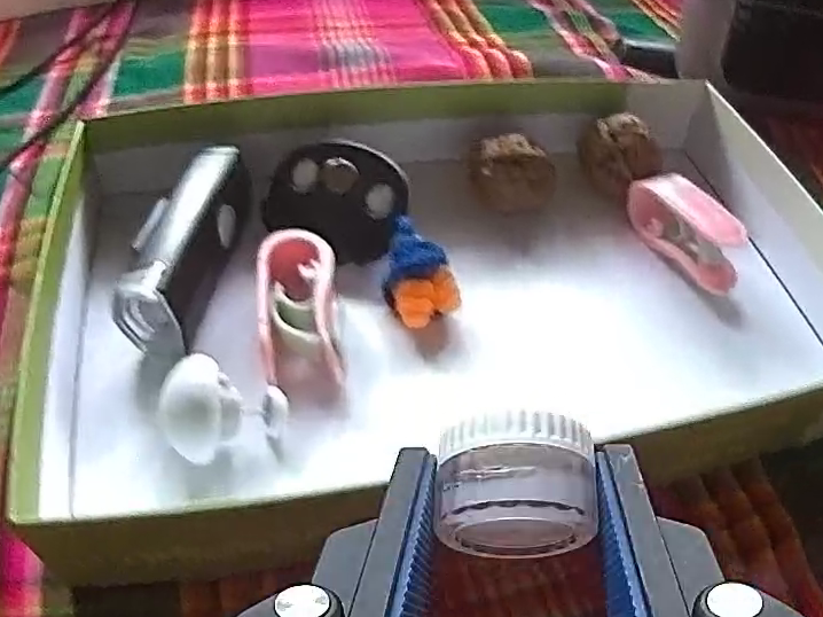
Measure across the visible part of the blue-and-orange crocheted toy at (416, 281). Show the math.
True size ≈ 3.2 cm
Edges: (395, 219), (430, 319)
Size in the image = √((430 − 395)² + (319 − 219)²) = 106 px
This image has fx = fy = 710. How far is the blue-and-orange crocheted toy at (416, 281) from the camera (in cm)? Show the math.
Depth = focal length × true size / size in the image = 710 × 3.2 / 106 = 21.4 cm
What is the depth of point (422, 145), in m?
0.250
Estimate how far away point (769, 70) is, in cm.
30.7
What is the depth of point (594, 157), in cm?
25.2
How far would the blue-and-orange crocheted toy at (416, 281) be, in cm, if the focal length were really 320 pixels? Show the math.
Depth = focal length × true size / size in the image = 320 × 3.2 / 106 = 9.7 cm
